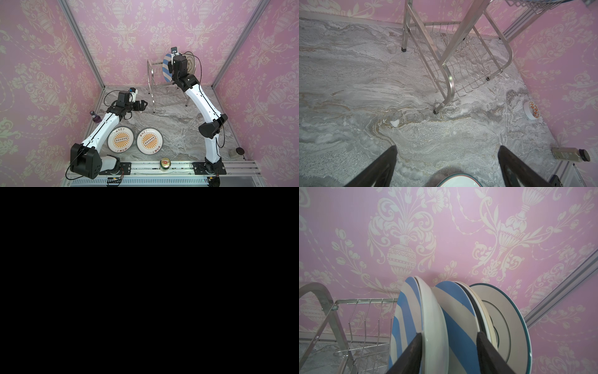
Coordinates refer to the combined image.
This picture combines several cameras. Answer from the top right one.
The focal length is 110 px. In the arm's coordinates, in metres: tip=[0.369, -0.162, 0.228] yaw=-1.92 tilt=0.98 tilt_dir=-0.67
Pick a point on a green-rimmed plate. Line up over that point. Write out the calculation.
Green-rimmed plate: at (458, 180)
Where the gripper would land: (410, 148)
Offset right in the picture: about 0.131 m
Offset up in the picture: about -0.074 m
Picture right, in the arm's axes = (cos(yaw), sin(yaw)) = (cos(-1.92), sin(-1.92)) = (-0.342, -0.940)
Picture up, in the arm's axes = (-sin(yaw), cos(yaw)) = (0.940, -0.342)
Move = offset right * picture right + offset up * picture up = 0.131 * (-0.342, -0.940) + (-0.074) * (0.940, -0.342) = (-0.114, -0.098) m
Goal = tip + move = (0.369, -0.162) + (-0.114, -0.098) = (0.255, -0.260) m
Length of the move = sqrt((-0.114)^2 + (-0.098)^2) = 0.150 m
Lined up before moving (within 0.02 m)? 0.150 >= 0.02, so no
